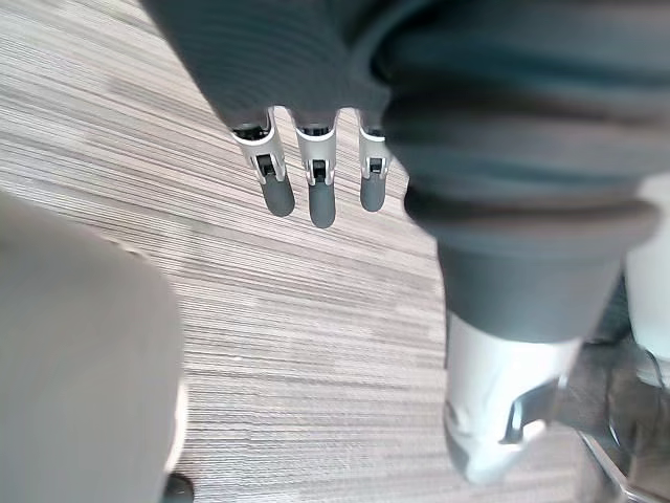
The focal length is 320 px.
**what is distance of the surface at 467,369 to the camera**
About 0.061 meters.

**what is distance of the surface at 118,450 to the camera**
About 0.164 meters.

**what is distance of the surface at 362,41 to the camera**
About 0.053 meters.

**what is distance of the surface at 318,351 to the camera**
About 0.553 meters.

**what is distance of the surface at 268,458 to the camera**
About 0.508 meters.

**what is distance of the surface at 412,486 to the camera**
About 0.621 meters.

